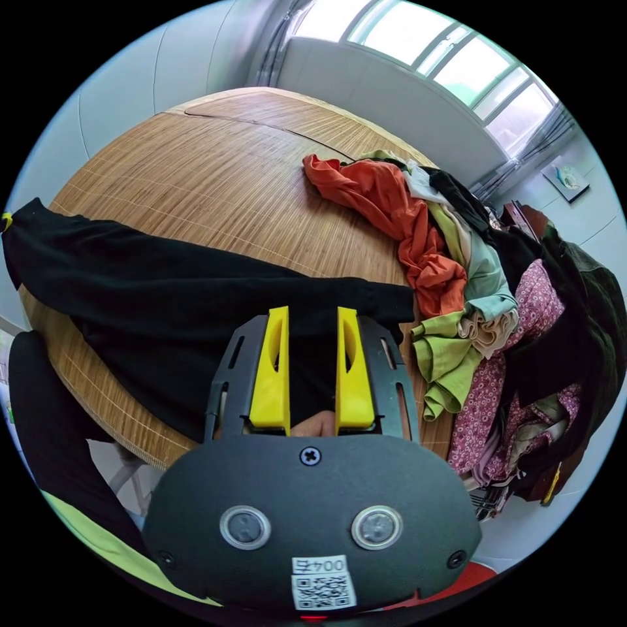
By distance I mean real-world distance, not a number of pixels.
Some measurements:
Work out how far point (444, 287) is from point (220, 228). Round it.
My estimate is 56 centimeters.
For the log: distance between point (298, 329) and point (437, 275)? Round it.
Looks like 34 centimeters.
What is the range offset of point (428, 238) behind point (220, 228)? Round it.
11 centimeters behind.
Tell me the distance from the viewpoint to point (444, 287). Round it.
Roughly 42 centimeters.
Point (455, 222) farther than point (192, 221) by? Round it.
Close to 8 centimeters.
